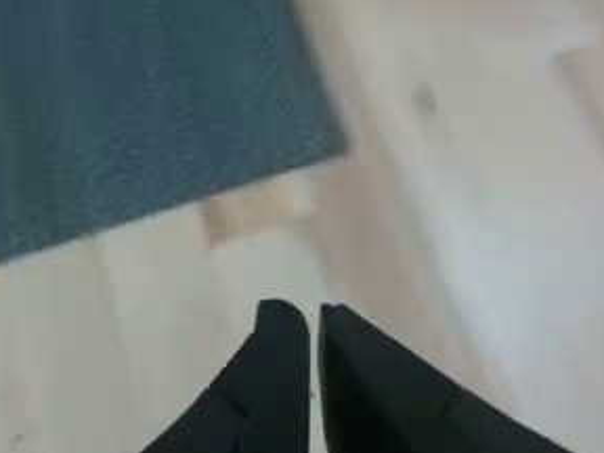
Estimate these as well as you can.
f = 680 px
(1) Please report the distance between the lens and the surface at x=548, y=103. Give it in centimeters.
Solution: 27.5 cm.
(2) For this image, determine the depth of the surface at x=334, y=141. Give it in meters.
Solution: It's roughly 0.280 m from the lens.
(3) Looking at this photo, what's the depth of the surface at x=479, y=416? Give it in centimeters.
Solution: Its depth is about 7.1 cm.
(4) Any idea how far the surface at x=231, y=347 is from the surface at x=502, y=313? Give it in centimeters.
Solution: Just about 9.9 cm.
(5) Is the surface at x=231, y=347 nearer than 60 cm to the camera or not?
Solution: Yes.
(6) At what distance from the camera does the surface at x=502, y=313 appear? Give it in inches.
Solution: Roughly 9.9 in from the viewpoint.
